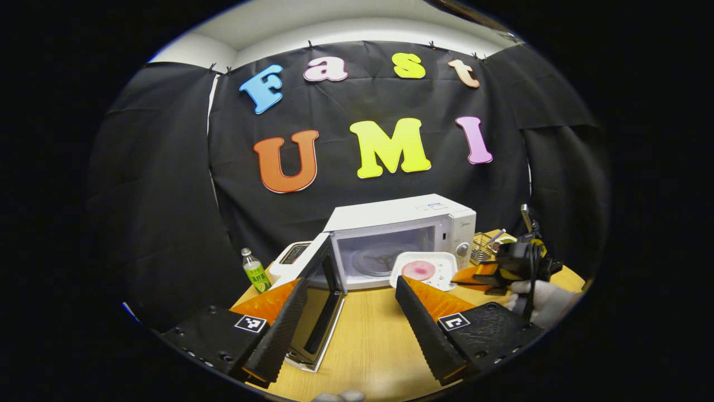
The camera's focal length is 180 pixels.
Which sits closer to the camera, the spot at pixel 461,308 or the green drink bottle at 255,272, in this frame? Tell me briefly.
Should be the spot at pixel 461,308.
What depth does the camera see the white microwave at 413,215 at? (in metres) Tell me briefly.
I'd estimate 0.430 metres.
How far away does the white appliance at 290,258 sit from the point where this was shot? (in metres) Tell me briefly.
Roughly 0.444 metres from the viewpoint.
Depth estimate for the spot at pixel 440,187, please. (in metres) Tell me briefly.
It's about 0.743 metres away.
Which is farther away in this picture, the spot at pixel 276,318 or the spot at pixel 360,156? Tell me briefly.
The spot at pixel 360,156 is further.
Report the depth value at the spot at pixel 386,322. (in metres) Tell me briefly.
0.335 metres, roughly.
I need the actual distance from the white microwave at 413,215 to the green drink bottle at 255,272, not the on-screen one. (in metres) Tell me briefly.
~0.473 metres
